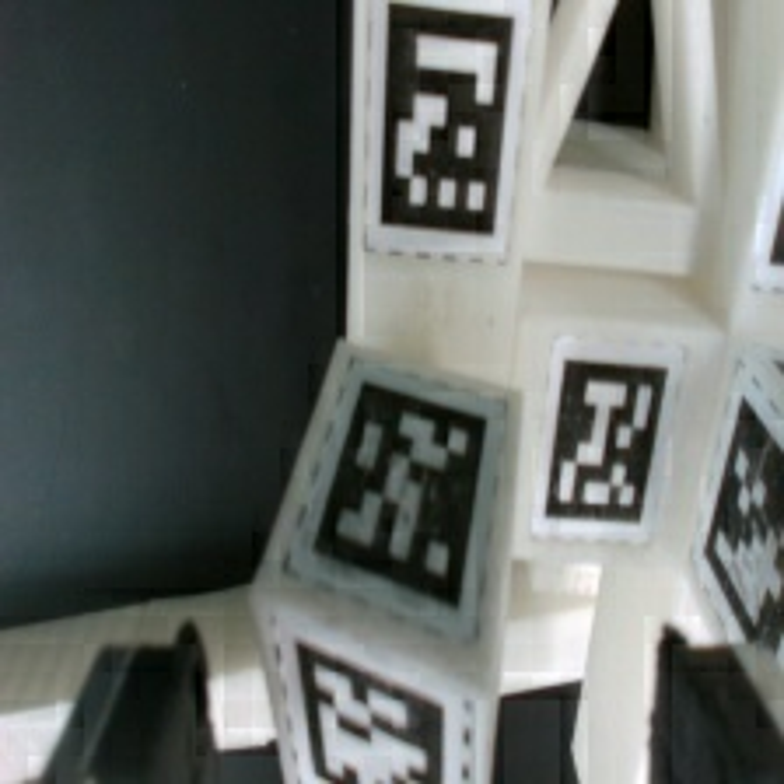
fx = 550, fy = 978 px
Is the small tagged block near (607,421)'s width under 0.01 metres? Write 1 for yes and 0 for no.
0
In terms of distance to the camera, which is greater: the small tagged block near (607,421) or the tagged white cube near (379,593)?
small tagged block
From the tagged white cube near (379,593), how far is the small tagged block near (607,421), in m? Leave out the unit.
0.056
